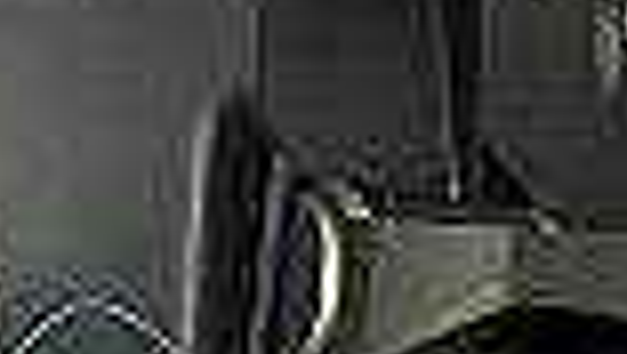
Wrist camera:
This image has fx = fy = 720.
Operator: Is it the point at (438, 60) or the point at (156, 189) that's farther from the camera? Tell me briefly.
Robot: The point at (438, 60) sits farther back.
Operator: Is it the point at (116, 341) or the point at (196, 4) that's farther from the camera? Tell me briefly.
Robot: The point at (196, 4) sits farther back.
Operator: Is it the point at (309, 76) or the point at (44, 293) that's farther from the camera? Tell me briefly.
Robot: The point at (309, 76) sits farther back.
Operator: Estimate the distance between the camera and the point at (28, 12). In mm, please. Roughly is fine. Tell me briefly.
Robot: 419 mm from the camera.
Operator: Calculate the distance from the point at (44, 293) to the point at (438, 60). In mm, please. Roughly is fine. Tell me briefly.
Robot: ~386 mm
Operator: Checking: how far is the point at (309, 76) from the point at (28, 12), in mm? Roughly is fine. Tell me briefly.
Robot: Approximately 219 mm.
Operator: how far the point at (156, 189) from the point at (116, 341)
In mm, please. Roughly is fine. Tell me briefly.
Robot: Approximately 97 mm.
